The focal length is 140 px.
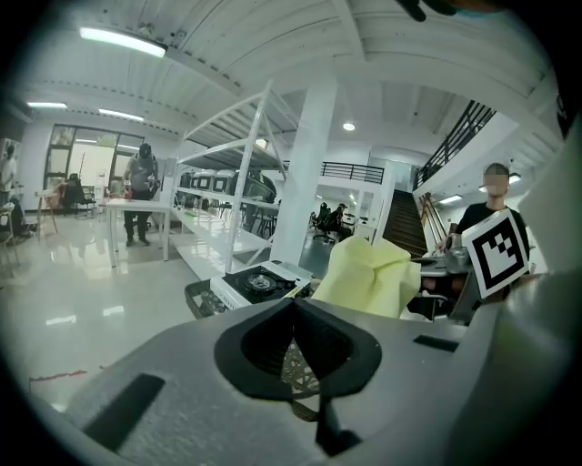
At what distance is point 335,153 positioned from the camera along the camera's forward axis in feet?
19.580

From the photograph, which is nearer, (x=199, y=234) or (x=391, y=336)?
(x=391, y=336)

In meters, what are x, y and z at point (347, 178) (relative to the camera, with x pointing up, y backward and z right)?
(2.291, -5.707, 2.573)

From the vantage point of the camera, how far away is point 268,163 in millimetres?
1333

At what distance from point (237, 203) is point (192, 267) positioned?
1.089 meters

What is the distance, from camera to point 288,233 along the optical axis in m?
1.216

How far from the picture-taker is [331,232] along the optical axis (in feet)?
13.118

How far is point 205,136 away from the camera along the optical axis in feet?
5.385

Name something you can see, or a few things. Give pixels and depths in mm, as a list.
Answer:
- pillar [303,181]: 1138 mm

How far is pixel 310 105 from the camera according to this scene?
1.057 m

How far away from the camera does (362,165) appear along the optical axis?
5.423 meters

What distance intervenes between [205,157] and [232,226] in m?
1.103

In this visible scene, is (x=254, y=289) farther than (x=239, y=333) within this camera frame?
Yes

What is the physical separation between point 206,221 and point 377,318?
1995mm

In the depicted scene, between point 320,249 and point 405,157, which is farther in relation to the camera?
point 405,157

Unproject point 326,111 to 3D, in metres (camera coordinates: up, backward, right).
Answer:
(1.175, -1.089, 0.351)

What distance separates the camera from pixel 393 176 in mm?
2350

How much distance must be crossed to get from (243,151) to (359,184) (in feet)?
18.606
